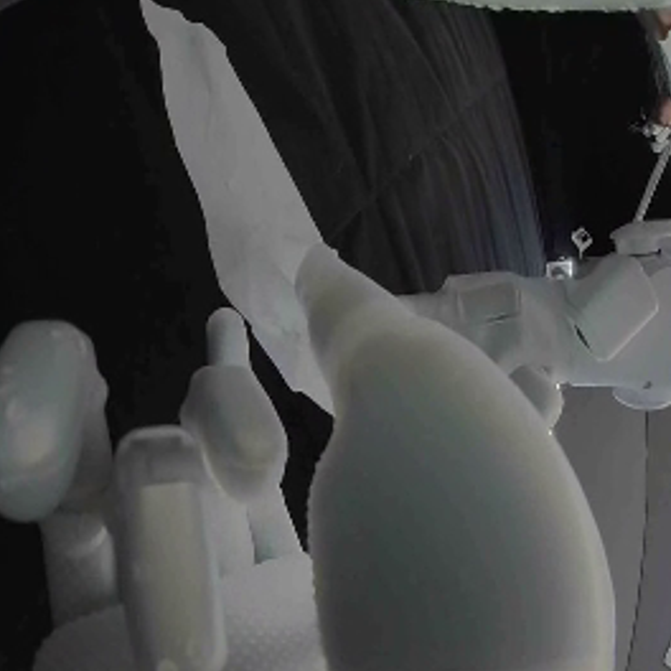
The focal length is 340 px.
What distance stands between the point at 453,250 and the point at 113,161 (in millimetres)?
1077

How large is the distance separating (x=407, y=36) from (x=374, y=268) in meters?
0.796

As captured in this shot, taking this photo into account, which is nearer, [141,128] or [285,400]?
[141,128]

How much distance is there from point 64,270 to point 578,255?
3.421 meters

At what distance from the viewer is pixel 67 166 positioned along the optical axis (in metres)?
0.352

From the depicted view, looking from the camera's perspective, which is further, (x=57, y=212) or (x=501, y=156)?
(x=501, y=156)

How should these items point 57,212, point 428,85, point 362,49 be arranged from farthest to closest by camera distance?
1. point 428,85
2. point 362,49
3. point 57,212

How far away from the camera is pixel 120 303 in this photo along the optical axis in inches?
16.31

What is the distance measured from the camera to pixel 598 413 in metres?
1.661

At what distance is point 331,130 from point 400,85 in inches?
16.84

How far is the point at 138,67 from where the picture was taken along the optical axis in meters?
0.415

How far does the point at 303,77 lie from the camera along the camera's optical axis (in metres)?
0.680

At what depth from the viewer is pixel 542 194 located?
8.345 feet

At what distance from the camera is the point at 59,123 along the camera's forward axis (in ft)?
1.114

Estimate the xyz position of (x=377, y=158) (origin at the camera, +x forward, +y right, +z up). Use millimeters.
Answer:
(866, 112, 374)

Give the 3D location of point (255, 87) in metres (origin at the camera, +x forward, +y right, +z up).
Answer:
(0.580, -0.142, 0.377)

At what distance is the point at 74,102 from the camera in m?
0.353
